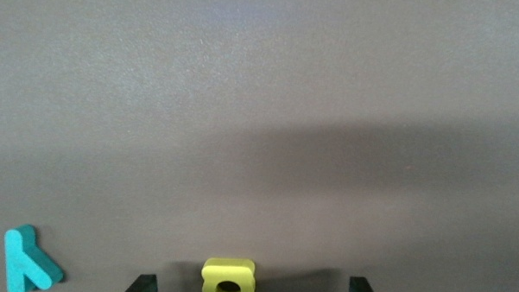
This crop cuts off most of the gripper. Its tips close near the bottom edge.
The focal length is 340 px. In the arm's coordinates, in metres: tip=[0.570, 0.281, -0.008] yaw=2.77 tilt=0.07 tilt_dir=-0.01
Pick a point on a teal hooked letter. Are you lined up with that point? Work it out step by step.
Teal hooked letter: at (31, 269)
Spot straight below the gripper: (256, 285)
Error right in the image ≈ -0.107 m
Error up in the image ≈ 0.010 m
Image right, in the arm's axes = (cos(yaw), sin(yaw)) = (cos(2.77), sin(2.77)) = (-0.932, 0.363)
Image up, in the arm's axes = (-sin(yaw), cos(yaw)) = (-0.363, -0.932)
Move = error right * image right + error up * image up = -0.107 * (-0.932, 0.363) + 0.010 * (-0.363, -0.932) = (0.096, -0.048) m
Target = tip + move = (0.570, 0.281) + (0.096, -0.048) = (0.666, 0.233) m
Distance to move = sqrt(0.096^2 + (-0.048)^2) = 0.107 m
Lined up (within 0.02 m)? 0.107 >= 0.02, so no
